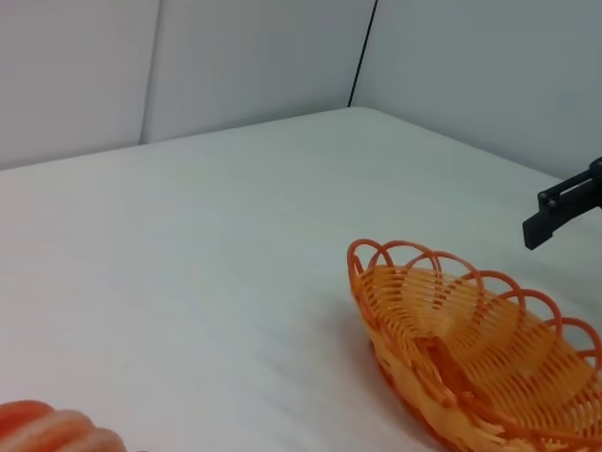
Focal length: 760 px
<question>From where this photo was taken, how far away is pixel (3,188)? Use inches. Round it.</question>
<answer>About 18 in.</answer>
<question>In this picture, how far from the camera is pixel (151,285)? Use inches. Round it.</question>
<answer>16 in or so.</answer>
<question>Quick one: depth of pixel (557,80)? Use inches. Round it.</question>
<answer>Approximately 30 in.</answer>
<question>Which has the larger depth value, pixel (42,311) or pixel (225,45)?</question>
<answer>The more distant is pixel (225,45).</answer>
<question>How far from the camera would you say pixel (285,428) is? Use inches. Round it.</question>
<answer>Estimated at 13 in.</answer>
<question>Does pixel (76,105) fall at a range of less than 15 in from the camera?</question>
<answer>no</answer>
